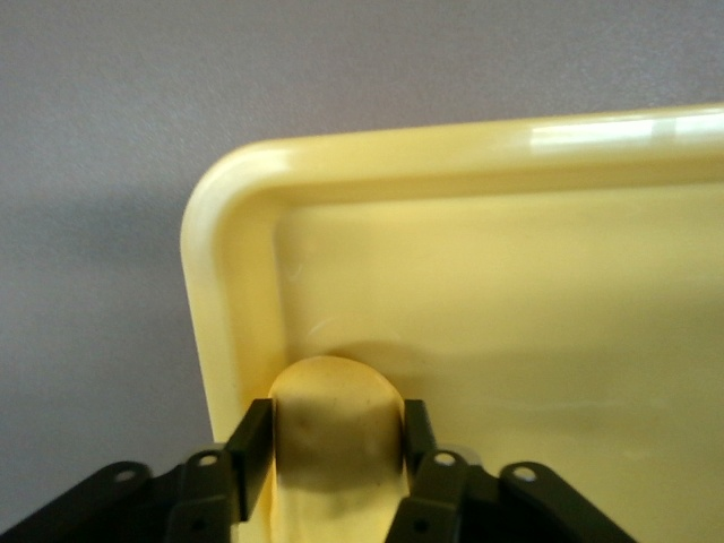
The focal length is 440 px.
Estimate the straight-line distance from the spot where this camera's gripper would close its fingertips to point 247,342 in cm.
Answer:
5.4

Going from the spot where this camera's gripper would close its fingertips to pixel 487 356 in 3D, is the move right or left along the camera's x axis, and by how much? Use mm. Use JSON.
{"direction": "right", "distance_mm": 59}

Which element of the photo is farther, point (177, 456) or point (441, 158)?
point (177, 456)

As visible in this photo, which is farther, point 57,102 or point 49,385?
point 49,385

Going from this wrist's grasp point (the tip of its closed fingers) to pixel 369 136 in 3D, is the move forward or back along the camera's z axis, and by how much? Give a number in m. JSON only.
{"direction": "back", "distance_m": 0.018}

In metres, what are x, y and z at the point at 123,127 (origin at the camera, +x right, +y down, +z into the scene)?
(-0.099, -0.061, 0.178)

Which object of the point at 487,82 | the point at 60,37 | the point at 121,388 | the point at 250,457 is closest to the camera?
the point at 250,457

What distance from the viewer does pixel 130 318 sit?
7.85 inches

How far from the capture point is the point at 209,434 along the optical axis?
20.9 cm

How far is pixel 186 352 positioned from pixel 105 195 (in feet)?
0.251

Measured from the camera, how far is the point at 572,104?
0.151 m

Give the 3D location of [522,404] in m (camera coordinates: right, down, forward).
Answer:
(0.064, 0.052, 0.179)

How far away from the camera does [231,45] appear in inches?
6.44

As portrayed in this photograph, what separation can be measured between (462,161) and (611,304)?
0.079 metres

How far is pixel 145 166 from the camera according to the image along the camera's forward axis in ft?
0.593

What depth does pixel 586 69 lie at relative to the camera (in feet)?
0.483

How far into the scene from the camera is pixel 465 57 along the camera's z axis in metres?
0.152

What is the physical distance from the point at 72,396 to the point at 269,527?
0.116 m

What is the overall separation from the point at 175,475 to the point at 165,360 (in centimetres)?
9.7

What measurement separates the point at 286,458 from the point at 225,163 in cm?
10.7

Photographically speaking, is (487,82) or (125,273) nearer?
(487,82)

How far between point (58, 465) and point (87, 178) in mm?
153

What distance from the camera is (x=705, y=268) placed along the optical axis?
0.511 ft

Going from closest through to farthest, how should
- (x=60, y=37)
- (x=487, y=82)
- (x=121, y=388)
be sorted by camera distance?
(x=487, y=82), (x=60, y=37), (x=121, y=388)

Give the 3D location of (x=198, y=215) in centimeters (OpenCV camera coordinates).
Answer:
(-6.2, -2.3, 16.2)

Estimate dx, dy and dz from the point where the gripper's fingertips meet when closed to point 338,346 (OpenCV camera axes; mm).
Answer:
(-1, -33, 21)

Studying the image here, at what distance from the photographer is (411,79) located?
157mm
